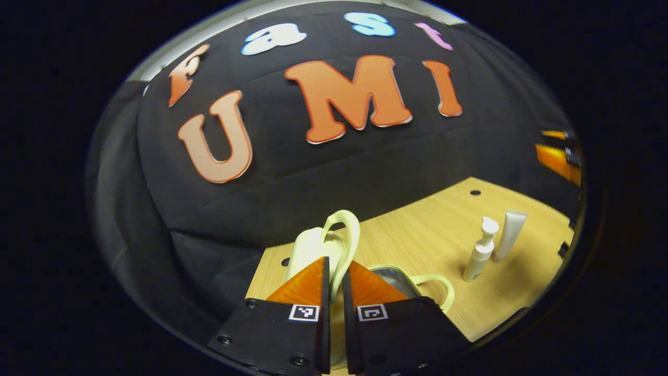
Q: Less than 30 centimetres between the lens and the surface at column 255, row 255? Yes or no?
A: No
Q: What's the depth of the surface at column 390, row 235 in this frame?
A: 52.1 centimetres
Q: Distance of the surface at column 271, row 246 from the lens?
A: 63.9 centimetres
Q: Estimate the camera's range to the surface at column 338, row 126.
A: 47.6 centimetres
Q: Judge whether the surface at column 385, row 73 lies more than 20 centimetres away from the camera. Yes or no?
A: Yes
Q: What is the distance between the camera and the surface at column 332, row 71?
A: 39.0 centimetres
